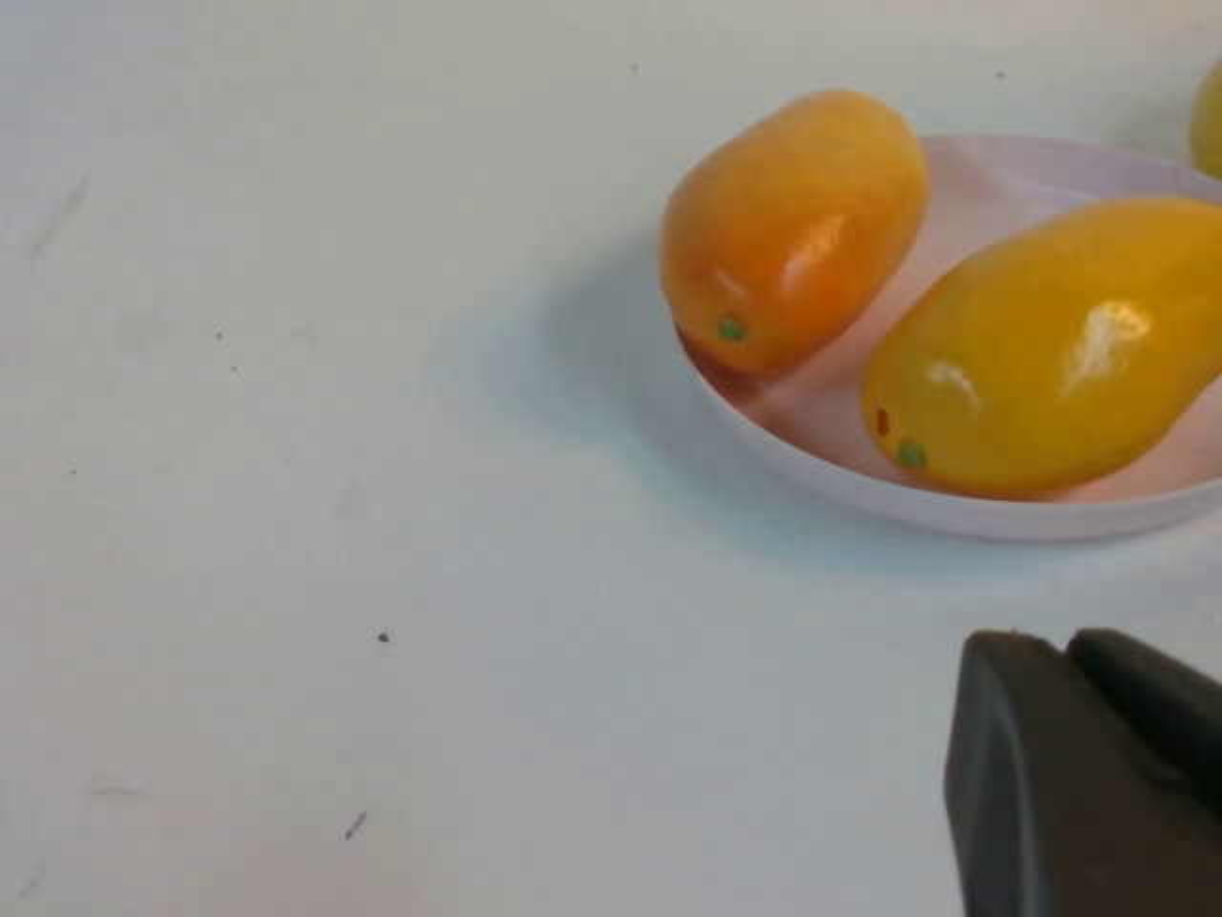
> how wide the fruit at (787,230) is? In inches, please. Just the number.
2.4
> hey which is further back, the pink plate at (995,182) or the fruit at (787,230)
pink plate
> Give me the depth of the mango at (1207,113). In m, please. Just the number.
0.393
